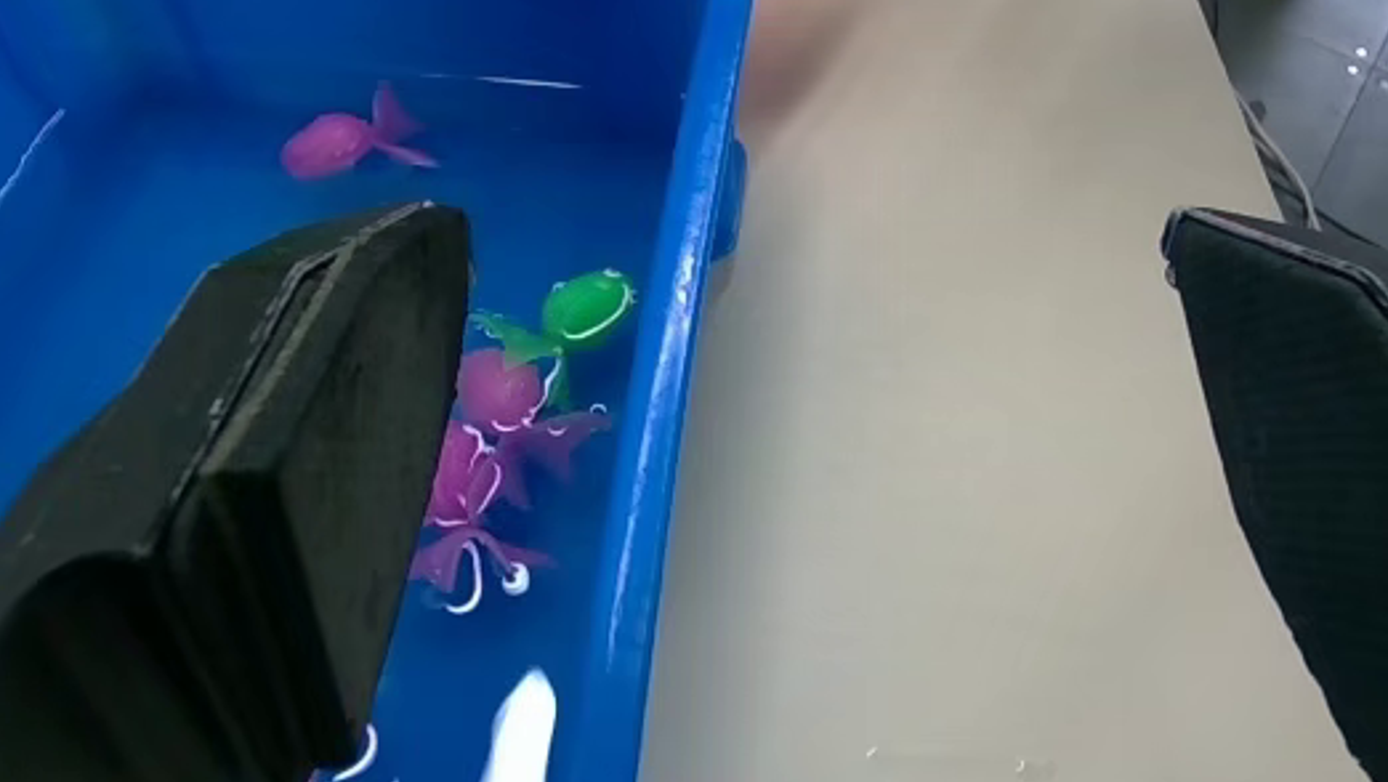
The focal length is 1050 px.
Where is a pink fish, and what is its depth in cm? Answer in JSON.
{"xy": [339, 139], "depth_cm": 28.4}
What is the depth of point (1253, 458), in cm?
8.6
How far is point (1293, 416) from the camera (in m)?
0.079
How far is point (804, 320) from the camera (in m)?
0.272
